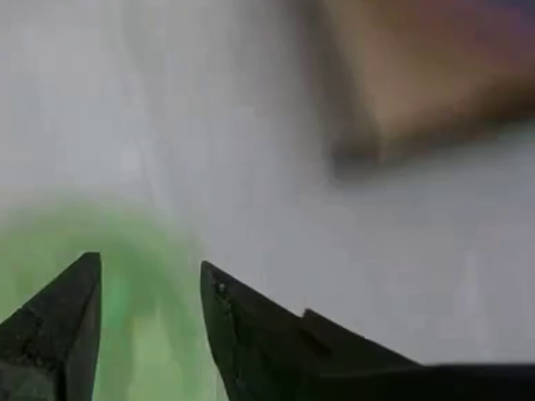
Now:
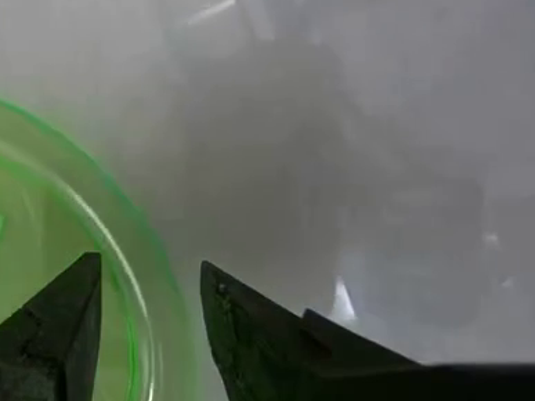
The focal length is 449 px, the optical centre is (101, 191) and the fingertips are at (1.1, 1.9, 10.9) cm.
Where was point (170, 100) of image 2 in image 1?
[234, 242]
